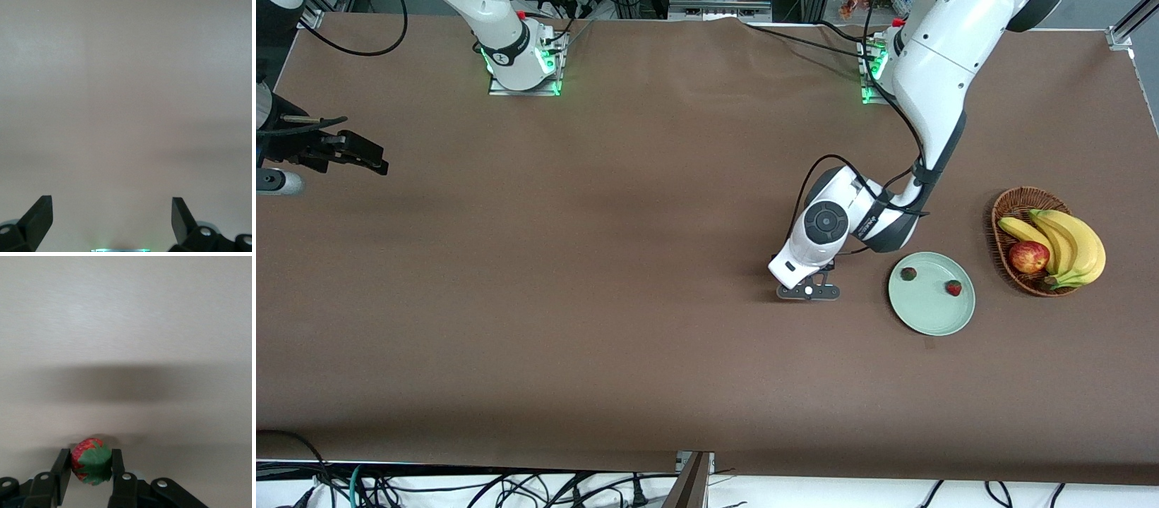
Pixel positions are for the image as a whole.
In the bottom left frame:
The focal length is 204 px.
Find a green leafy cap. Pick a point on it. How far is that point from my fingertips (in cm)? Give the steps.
Where the fingertips would meet: pixel (90, 461), depth ≈ 16.4 cm
Green leafy cap: pixel (91, 460), depth ≈ 14.0 cm
Ahead = object depth - fingertip depth = 14.0 - 16.4 = -2.4 cm
Right of the fingertips ≈ 0.2 cm
Down from the fingertips ≈ -1.0 cm
Straight-line distance = √(ahead² + right² + down²) = √((-2.4)² + 0.2² + (-1.0)²) = 2.6 cm
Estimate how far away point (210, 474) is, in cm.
16.6
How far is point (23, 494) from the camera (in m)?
0.108
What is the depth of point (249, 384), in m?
0.152
